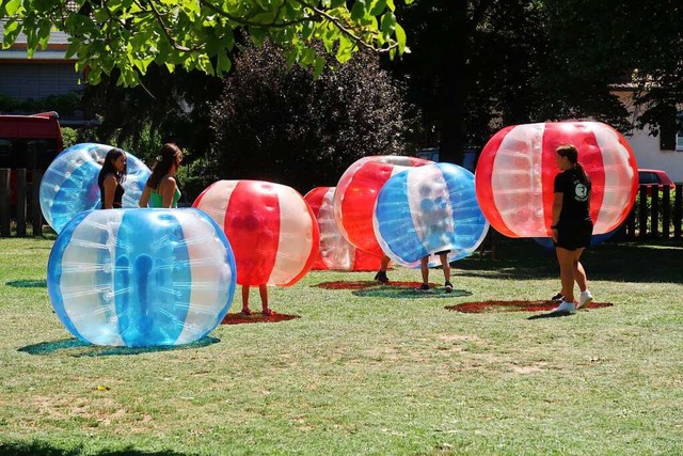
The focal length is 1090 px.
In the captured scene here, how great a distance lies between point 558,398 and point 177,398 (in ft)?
8.62

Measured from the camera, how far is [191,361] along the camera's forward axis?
892cm

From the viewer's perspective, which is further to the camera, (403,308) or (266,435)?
(403,308)

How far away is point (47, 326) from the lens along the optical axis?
1105cm

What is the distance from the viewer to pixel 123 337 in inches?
361

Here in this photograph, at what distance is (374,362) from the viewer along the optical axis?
898cm

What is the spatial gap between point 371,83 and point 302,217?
12.2 m

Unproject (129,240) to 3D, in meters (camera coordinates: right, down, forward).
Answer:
(-1.76, 0.11, 9.09)

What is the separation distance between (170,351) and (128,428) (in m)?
2.62

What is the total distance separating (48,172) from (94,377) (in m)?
8.82

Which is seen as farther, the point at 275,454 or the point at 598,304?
the point at 598,304

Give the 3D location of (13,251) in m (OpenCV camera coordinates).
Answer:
(-6.47, 0.46, 21.53)

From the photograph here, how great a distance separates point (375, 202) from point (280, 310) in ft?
10.5

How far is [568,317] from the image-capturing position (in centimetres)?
1151

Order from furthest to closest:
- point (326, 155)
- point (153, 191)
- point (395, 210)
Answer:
1. point (326, 155)
2. point (395, 210)
3. point (153, 191)

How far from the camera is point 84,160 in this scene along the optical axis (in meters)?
16.4

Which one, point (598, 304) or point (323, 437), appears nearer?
point (323, 437)

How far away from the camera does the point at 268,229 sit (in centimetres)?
1187

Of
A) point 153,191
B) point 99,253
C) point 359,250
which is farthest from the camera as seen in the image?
point 359,250

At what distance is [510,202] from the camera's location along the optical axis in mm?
13133

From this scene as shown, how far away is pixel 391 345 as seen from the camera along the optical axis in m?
9.81

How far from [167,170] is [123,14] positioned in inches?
178

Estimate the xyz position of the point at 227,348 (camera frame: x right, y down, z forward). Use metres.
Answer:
(-1.00, 1.06, 9.62)
